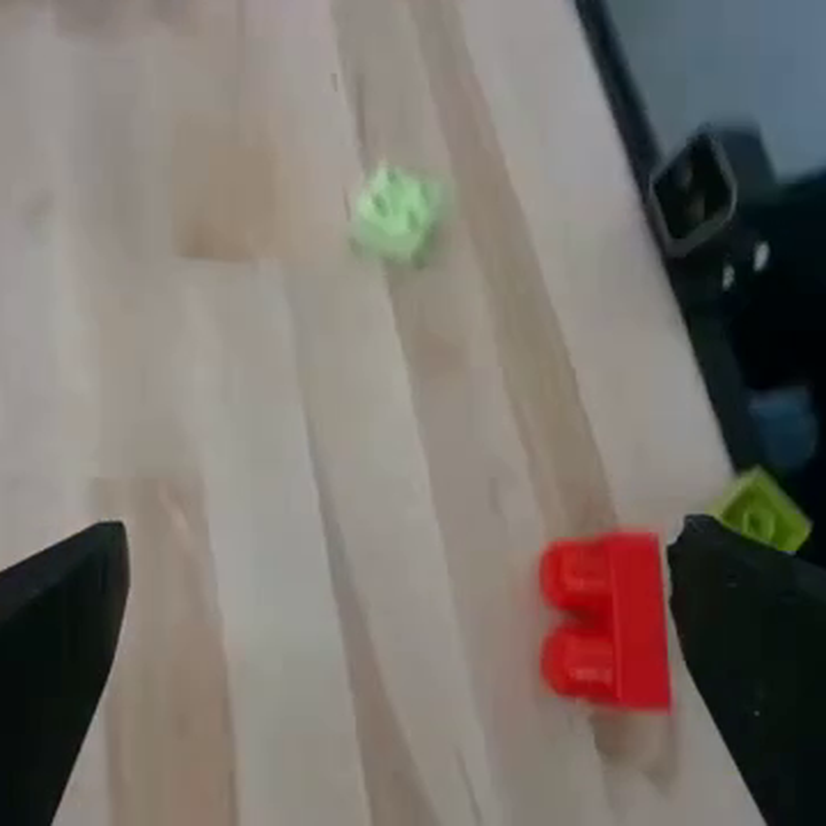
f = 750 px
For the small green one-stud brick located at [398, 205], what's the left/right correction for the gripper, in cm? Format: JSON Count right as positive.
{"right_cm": 2.0}
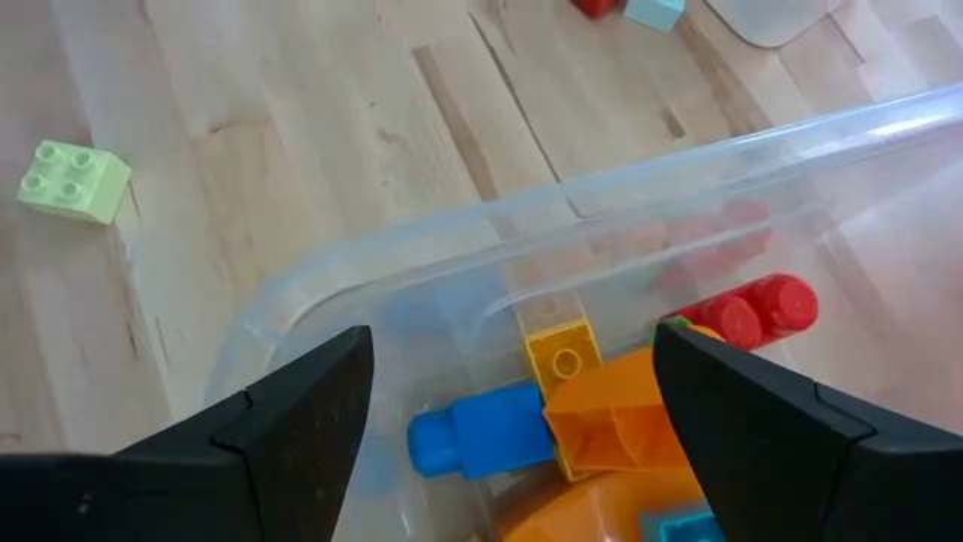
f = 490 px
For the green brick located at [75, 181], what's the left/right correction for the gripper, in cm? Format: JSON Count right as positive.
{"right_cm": -20.1}
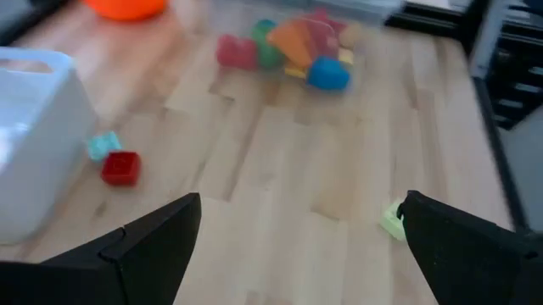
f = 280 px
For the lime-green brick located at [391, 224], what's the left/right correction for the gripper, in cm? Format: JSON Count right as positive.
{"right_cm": 11.5}
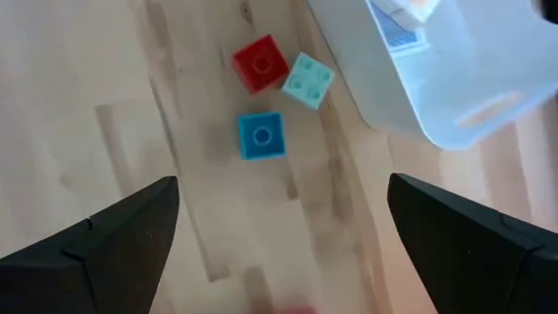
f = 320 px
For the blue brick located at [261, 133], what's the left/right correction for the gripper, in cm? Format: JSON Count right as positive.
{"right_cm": -1.1}
